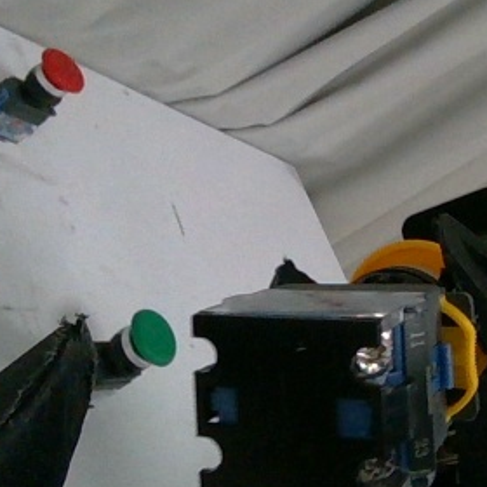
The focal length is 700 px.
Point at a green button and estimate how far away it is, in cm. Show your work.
Position in the image: (152, 334)
Edge pixels: (153, 312), (153, 364)
Size in the image = 364 - 312 = 52 px
Physical size ≈ 3.2 cm
Depth = focal length * physical size / size in the image = 700 * 3.2 / 52 = 43.1 cm
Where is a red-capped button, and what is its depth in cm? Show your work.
Position in the image: (61, 70)
Edge pixels: (43, 54), (79, 89)
Size in the image = sqrt((79 - 43)^2 + (89 - 54)^2) = 50 px
Physical size ≈ 3.5 cm
Depth = focal length * physical size / size in the image = 700 * 3.5 / 50 = 49.0 cm
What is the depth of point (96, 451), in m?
0.442
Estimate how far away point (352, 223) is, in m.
1.136
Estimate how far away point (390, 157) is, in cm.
107.8
